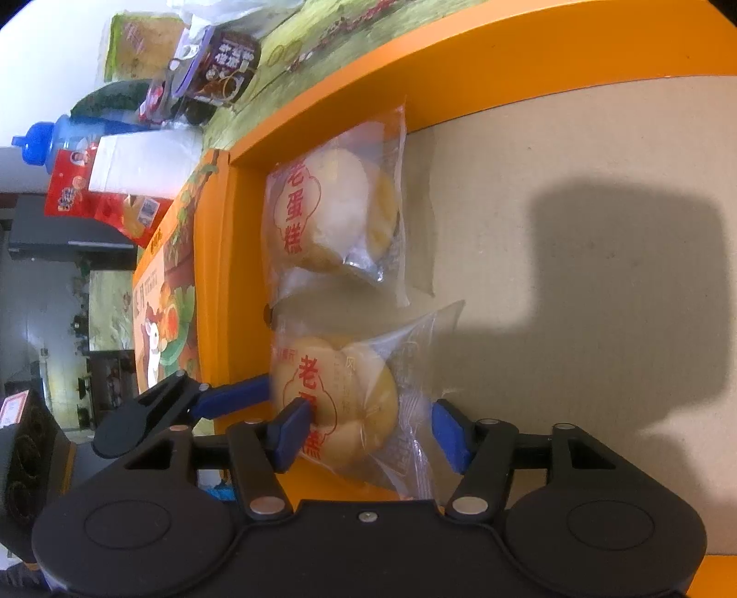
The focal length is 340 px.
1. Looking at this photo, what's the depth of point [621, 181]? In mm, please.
105 mm
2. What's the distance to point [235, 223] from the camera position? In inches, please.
8.8 in
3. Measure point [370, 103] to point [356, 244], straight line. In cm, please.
7.7 cm
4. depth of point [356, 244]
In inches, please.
6.3 in
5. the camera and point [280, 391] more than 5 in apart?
yep
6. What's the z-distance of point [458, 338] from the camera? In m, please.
0.160 m
